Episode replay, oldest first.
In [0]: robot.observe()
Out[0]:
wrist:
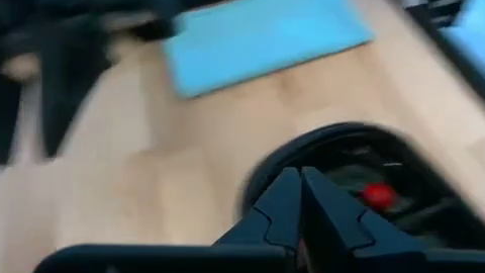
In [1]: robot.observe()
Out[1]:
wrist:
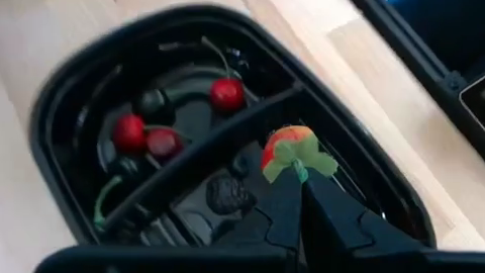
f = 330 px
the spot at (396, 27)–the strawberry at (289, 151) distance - 221 millimetres
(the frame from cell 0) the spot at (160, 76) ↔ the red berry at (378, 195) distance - 295 millimetres
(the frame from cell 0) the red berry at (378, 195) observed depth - 266 millimetres
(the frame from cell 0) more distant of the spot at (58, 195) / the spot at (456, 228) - The spot at (58, 195)
